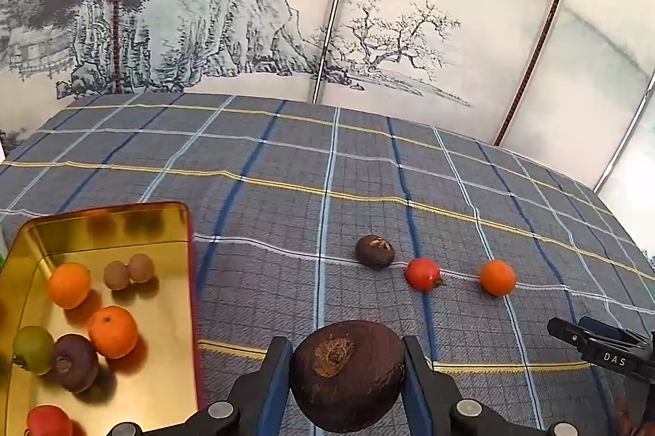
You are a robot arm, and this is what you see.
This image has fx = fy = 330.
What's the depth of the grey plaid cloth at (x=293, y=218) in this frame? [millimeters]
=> Estimated at 348 millimeters.
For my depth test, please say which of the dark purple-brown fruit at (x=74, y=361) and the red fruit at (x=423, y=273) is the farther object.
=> I'd go with the red fruit.
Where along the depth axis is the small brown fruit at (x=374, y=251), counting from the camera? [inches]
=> Estimated at 12.3 inches.
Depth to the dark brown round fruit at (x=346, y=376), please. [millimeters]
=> Its depth is about 97 millimeters.
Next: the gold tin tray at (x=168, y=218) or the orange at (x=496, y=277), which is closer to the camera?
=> Closer: the gold tin tray
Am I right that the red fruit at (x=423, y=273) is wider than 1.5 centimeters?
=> Yes
